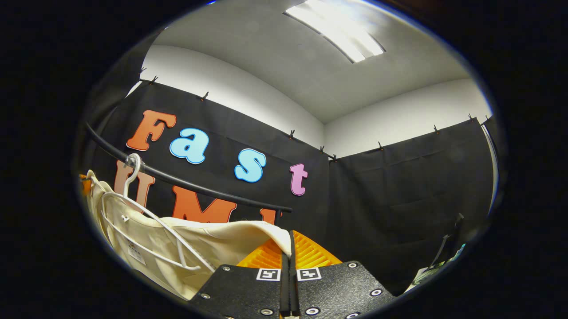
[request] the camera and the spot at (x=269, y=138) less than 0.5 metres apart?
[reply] No
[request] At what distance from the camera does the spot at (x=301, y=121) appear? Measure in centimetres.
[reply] 261.1
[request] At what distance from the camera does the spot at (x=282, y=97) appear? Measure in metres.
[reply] 2.385
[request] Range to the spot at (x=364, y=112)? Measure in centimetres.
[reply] 223.7
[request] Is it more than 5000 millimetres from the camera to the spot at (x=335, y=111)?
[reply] No
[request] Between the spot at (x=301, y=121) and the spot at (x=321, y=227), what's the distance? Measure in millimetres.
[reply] 2160
